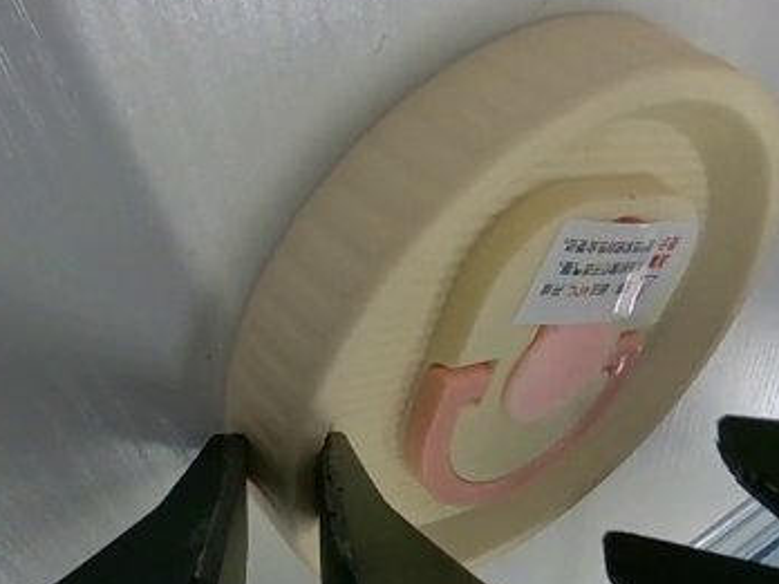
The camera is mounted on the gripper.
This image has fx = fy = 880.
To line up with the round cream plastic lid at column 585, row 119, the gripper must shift right.
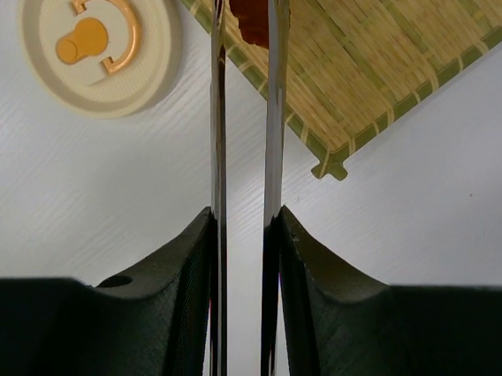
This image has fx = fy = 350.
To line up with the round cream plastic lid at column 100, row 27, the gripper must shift left.
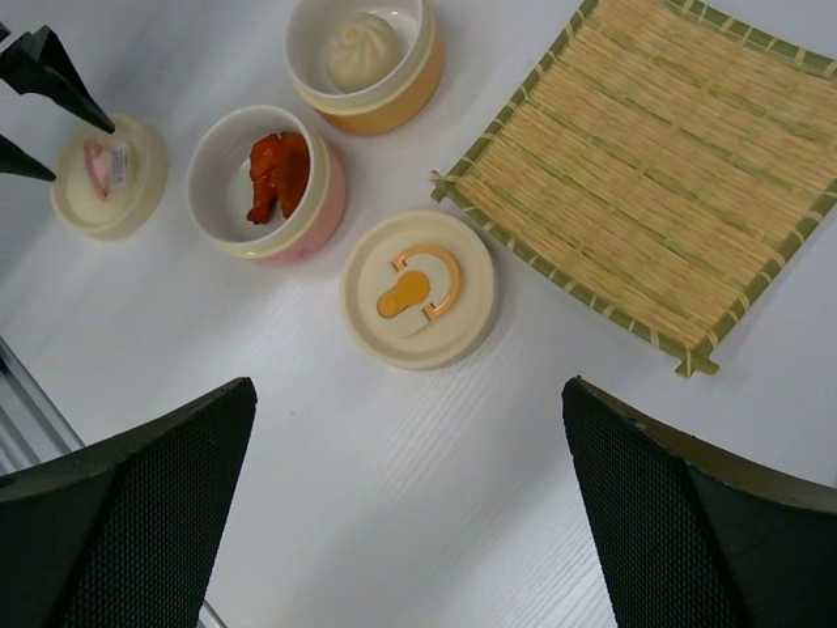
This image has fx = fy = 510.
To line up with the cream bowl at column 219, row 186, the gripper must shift left.
